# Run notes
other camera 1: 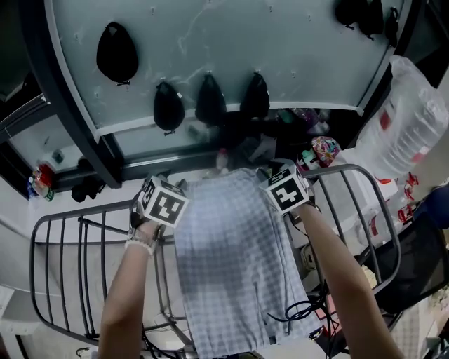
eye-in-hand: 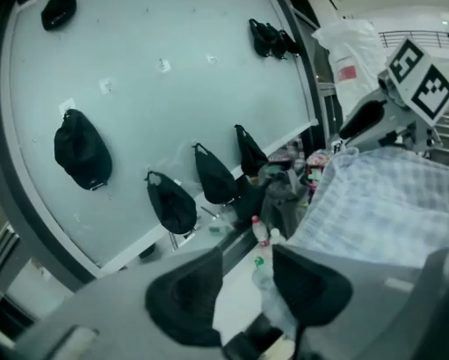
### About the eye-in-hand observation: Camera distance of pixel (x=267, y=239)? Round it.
~60 centimetres

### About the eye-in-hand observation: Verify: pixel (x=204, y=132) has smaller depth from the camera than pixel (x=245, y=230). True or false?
True

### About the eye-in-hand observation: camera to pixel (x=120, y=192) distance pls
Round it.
~39 centimetres

